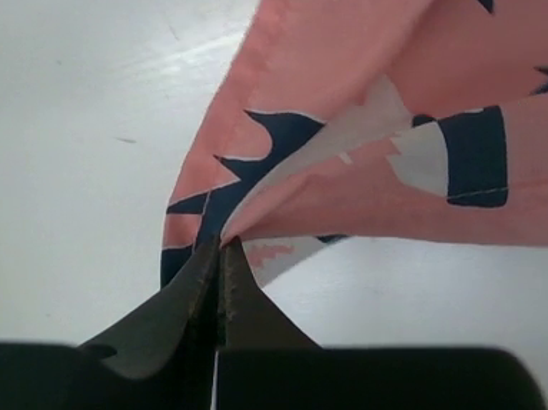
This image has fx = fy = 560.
The spot at column 70, row 20 and the cloth near column 458, row 46 are twenty-one centimetres apart.
The spot at column 408, row 76 and the spot at column 106, row 47 are seventeen centimetres apart.
The spot at column 60, row 196 and the spot at column 170, row 72 are eleven centimetres apart.
The spot at column 143, row 107 and the spot at column 176, row 140 are three centimetres apart.
The distance from the camera to the spot at column 408, row 76 is twenty-four centimetres.
The range from the camera to the cloth near column 458, row 46 is twenty-three centimetres.
The depth of the spot at column 70, row 20 is thirty-one centimetres.
